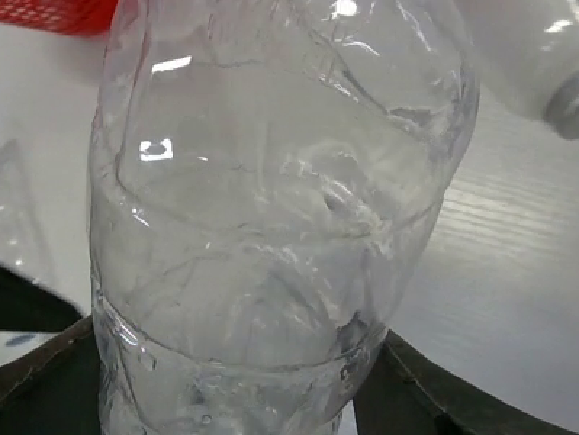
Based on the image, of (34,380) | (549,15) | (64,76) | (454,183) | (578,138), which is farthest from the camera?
(64,76)

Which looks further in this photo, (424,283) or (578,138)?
(424,283)

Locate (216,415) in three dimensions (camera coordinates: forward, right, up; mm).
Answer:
(121, -16, -43)

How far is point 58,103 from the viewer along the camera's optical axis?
52.1 centimetres

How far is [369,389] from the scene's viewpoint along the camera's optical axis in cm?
12.1

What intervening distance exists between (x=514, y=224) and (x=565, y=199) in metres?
0.025

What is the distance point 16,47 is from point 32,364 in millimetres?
561

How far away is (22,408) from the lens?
0.086m

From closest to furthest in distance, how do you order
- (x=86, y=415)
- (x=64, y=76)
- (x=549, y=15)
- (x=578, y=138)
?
1. (x=86, y=415)
2. (x=549, y=15)
3. (x=578, y=138)
4. (x=64, y=76)

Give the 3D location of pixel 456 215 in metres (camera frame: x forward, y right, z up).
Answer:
(0.305, 0.087, 0.001)

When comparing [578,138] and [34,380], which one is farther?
[578,138]

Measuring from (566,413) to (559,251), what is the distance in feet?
0.250

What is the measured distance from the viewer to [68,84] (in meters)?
0.513

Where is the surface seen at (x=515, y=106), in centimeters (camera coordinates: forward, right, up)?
(28.3, 10.8, 5.3)

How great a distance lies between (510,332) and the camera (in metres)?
0.285

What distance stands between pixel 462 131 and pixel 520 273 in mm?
80

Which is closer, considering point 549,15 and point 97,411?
point 97,411

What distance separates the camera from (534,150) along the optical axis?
11.26 inches

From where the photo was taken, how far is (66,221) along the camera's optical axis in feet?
1.650

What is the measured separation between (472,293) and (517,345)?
0.033 m

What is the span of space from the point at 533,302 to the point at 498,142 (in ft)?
0.267

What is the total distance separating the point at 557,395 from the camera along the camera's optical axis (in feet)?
0.885

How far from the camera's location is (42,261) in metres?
0.519
